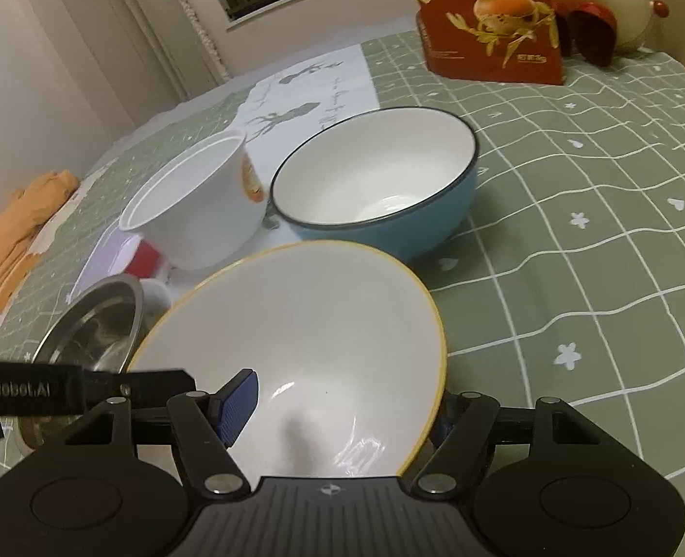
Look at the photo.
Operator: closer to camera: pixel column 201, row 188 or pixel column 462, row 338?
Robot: Pixel column 462, row 338
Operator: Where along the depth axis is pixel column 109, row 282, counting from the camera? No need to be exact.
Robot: About 27 cm
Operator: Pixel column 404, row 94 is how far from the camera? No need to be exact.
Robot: About 45 cm
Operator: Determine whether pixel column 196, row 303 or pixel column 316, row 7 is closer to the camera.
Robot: Pixel column 196, row 303
